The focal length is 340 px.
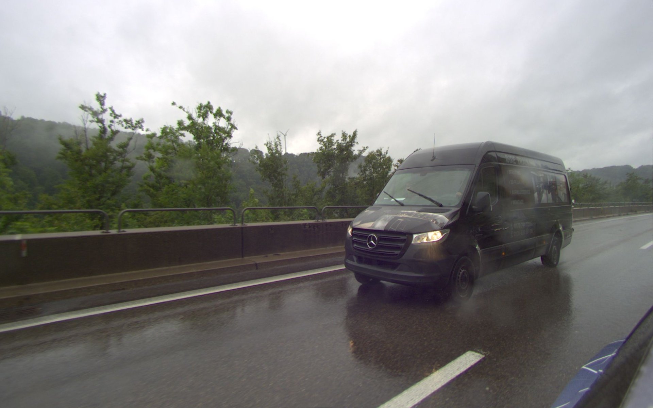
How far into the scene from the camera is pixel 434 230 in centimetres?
486

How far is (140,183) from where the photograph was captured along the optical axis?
20453 millimetres

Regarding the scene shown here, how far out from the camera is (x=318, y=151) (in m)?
19.5

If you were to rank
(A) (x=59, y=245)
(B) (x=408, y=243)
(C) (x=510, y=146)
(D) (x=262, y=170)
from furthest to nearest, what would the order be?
(D) (x=262, y=170) > (C) (x=510, y=146) > (A) (x=59, y=245) > (B) (x=408, y=243)

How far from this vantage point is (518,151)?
6.72m

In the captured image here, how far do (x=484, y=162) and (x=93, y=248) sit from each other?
269 inches

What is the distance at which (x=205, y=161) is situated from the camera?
14.1m

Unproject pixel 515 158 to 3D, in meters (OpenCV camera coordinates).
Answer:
(3.67, -0.75, 6.41)

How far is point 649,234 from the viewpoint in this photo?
14.7m

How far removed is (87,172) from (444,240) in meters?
17.9

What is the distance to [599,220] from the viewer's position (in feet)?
78.7

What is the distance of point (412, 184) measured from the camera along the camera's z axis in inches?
258

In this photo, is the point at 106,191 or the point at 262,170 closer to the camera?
the point at 262,170

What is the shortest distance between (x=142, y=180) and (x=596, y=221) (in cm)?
2908

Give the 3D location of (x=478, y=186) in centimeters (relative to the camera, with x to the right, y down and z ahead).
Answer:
(276, -24, 599)

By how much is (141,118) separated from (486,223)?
58.9 ft

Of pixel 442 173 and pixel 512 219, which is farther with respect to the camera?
pixel 442 173

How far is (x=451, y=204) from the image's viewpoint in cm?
503

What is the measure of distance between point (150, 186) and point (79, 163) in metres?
3.65

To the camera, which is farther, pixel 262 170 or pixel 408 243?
pixel 262 170

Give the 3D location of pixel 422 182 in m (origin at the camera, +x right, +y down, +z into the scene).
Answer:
(2.16, -0.38, 7.29)

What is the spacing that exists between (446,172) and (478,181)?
6.00 feet

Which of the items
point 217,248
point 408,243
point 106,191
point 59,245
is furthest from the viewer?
point 106,191
